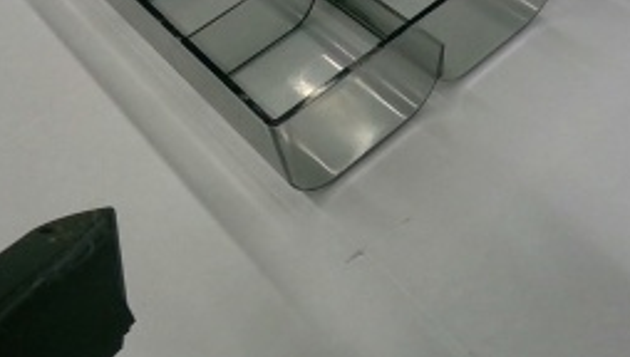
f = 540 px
depth from camera for point x=529, y=122

Around 17.4 centimetres

Point x=606, y=147 from point x=529, y=122, distance?

Around 2.5 centimetres

Any idea how far point x=457, y=184 is from point x=598, y=169?

Around 4.4 centimetres

Is point x=33, y=157 further back in the scene than point x=333, y=286?

Yes

Camera distance of point x=457, y=184?

Around 16.6 centimetres

Estimate the distance from the camera to point x=606, y=147.

Around 16.6 centimetres

Need depth of point x=202, y=189 from the camera.

Around 17.8 centimetres

How far off is point x=598, y=169 from whoever took this picture?

Around 16.2 centimetres

